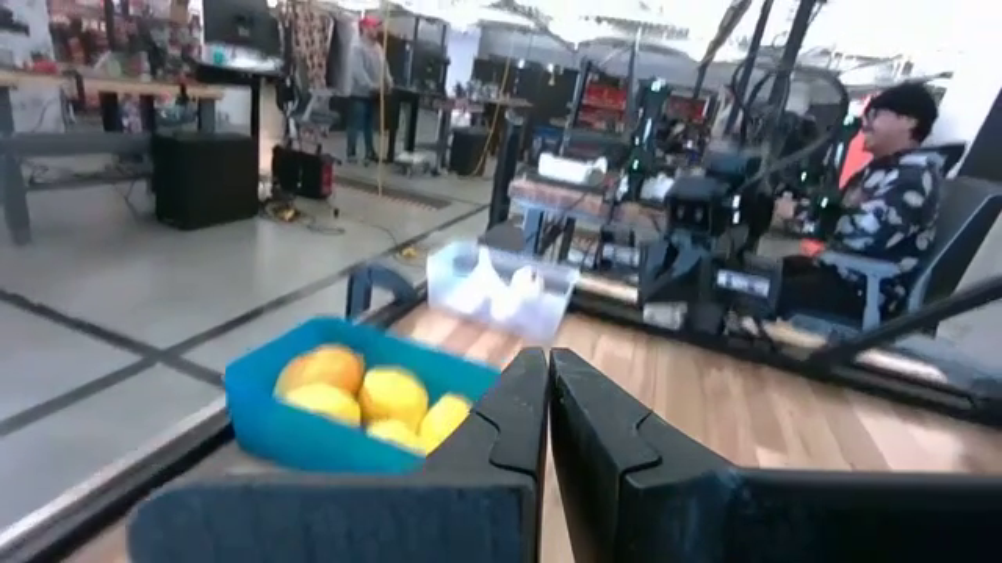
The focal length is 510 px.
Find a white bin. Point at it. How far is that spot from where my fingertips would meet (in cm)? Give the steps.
Where the fingertips would meet: at (551, 374), depth: about 11.0 cm
White bin: at (506, 290), depth: about 63.1 cm
Ahead = object depth - fingertip depth = 63.1 - 11.0 = 52.1 cm
Right of the fingertips: about -0.7 cm
Down from the fingertips: about -1.4 cm
Distance = sqrt(ahead^2 + right^2 + down^2) = sqrt(52.1^2 + (-0.7)^2 + (-1.4)^2) = 52.1 cm
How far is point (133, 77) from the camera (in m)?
2.973
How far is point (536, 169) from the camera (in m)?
1.909
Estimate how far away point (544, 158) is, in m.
1.893
